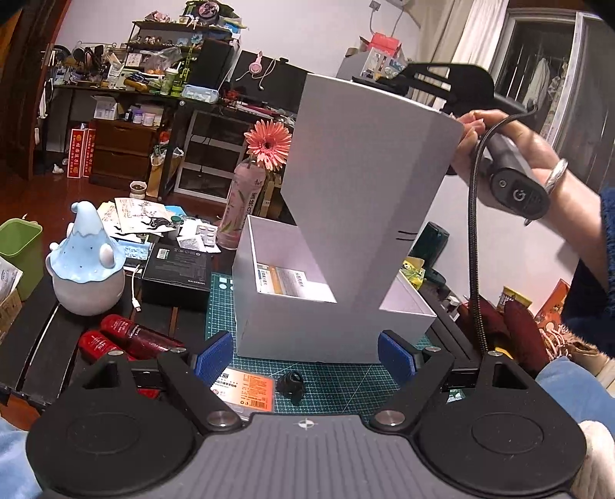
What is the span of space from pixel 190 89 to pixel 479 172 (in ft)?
5.61

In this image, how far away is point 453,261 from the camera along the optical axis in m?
1.36

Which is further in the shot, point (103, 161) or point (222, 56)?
point (103, 161)

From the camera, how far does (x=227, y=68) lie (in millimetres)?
1489

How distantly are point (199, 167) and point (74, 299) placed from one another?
1.91 m

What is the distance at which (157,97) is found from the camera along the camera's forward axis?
4.699 ft

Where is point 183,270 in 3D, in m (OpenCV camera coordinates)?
(-0.182, 0.003, 0.396)

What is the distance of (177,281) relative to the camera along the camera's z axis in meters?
0.37

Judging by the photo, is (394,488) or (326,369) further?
(326,369)

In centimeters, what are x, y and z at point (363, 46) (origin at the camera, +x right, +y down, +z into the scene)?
(39.0, -154.4, 151.8)

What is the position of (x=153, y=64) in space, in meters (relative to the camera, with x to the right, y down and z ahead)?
(-1.046, -1.390, 1.363)

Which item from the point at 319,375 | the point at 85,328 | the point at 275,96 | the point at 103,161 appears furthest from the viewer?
the point at 275,96

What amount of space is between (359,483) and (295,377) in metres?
0.31

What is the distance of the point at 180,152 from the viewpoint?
1643 mm

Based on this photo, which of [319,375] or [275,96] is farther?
[275,96]

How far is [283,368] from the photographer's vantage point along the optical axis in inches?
14.66

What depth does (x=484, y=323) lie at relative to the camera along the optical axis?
0.68 m

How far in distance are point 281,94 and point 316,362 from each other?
79.08 inches

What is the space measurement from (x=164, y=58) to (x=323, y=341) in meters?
2.07

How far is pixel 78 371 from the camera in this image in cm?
23.1

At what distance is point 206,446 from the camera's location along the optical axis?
4.9 cm

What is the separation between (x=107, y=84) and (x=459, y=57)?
2286mm

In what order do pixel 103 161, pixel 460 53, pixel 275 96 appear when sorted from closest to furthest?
1. pixel 460 53
2. pixel 103 161
3. pixel 275 96
